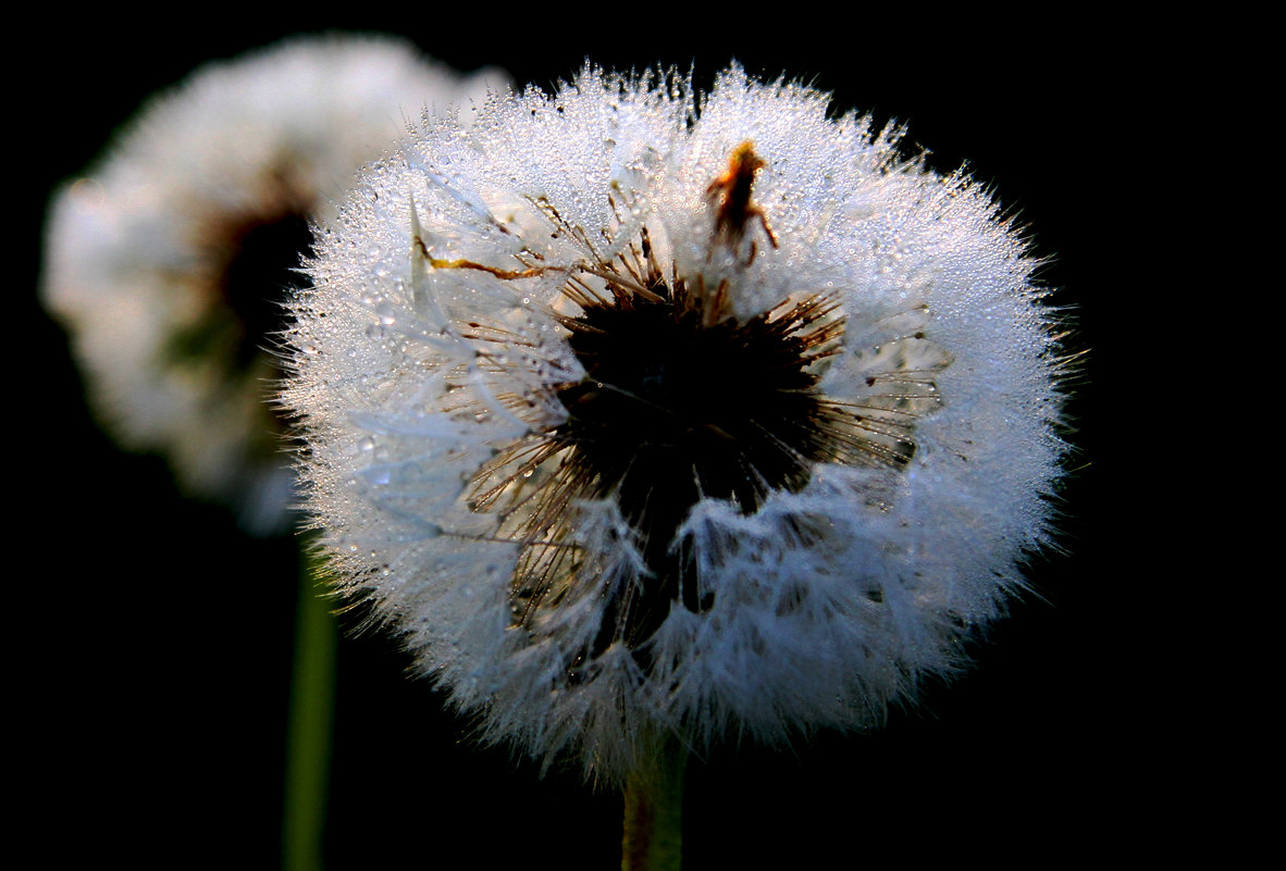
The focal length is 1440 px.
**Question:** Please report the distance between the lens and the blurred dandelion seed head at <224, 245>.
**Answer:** 95 millimeters

